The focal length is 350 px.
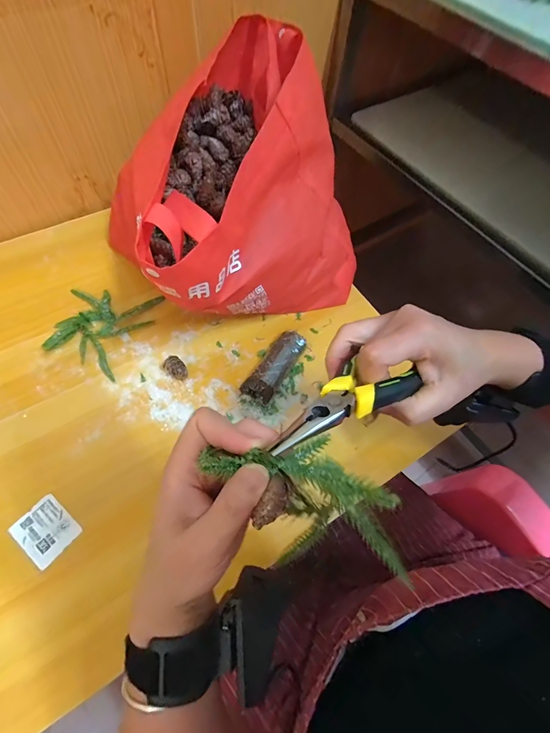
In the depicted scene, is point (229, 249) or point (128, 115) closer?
point (229, 249)

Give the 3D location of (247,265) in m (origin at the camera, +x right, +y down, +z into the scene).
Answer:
(-0.031, -0.113, 0.396)

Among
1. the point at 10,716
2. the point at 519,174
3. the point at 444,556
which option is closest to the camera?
the point at 10,716

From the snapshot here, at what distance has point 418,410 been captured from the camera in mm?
231

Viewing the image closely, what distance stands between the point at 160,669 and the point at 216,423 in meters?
0.14

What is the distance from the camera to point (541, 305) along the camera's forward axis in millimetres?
543

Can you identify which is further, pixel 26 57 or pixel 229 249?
pixel 26 57

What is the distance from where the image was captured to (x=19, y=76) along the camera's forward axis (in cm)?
43.1

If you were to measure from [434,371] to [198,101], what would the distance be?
1.653 ft

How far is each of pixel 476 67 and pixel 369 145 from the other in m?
0.20

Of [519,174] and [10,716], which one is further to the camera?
[519,174]

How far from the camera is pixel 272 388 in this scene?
43.4 centimetres

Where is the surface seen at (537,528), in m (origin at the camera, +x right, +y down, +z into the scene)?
(0.297, 0.183, 0.398)

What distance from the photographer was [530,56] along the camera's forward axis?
1.444ft

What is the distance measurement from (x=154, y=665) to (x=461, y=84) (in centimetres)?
81.4

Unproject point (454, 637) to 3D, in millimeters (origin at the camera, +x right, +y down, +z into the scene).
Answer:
(135, 204, 265)

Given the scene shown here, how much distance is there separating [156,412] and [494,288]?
597 mm

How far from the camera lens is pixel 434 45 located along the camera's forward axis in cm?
56.8

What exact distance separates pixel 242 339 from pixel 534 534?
0.42 m

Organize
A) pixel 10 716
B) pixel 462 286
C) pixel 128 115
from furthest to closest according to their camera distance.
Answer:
pixel 462 286 → pixel 128 115 → pixel 10 716

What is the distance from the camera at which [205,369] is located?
1.542 feet

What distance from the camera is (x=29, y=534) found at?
36.7 centimetres

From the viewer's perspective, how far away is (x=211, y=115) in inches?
18.66
